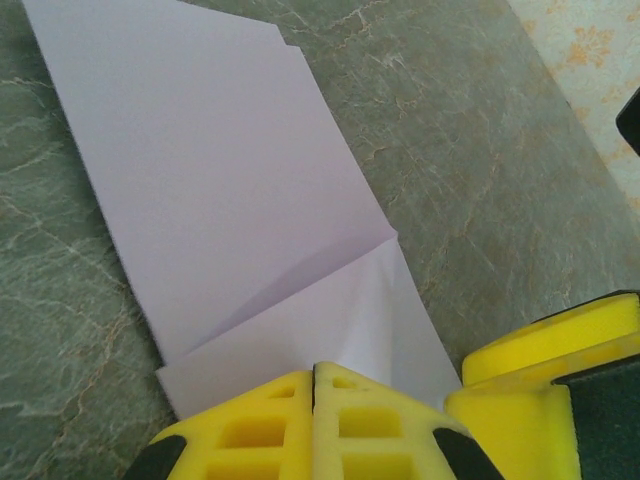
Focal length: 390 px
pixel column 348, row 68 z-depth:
0.185 meters.
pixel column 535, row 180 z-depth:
0.286 meters.
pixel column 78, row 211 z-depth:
0.089 meters.
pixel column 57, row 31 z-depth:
0.099 meters.
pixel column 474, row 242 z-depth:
0.195 meters.
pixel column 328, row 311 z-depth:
0.117 meters.
